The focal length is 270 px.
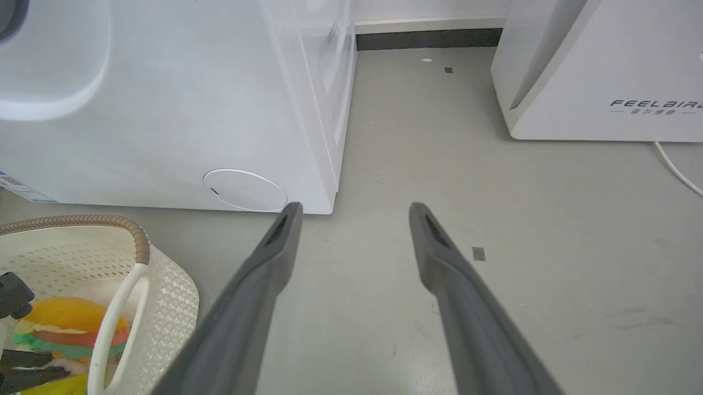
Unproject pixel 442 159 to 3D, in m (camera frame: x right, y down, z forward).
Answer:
(0.167, -0.064, 0.491)

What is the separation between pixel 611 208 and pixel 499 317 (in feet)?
1.636

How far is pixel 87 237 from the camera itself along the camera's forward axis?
0.323 meters

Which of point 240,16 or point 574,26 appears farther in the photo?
point 574,26

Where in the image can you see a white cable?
(675, 170)

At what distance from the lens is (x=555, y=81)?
0.367m

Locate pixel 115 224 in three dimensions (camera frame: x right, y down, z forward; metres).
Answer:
(-0.258, 0.032, 0.289)

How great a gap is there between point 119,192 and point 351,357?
0.433 m

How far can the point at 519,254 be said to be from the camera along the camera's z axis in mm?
384

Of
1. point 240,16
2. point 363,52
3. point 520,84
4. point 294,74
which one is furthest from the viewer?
point 363,52

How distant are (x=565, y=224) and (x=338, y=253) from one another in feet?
1.137

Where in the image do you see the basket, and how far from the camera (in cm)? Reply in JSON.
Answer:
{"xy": [72, 221], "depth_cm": 29.7}

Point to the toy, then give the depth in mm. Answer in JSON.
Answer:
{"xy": [65, 324], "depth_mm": 296}

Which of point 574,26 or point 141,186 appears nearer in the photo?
point 574,26

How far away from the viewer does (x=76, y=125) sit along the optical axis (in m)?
0.284

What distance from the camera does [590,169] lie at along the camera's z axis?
1.460ft

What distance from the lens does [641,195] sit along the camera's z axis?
41.0 cm

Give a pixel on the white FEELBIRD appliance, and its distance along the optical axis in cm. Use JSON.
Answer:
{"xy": [603, 66], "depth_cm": 33.6}

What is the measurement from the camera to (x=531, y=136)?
0.472 metres

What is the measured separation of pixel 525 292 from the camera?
35.6cm

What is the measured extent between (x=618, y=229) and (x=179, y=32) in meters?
0.580
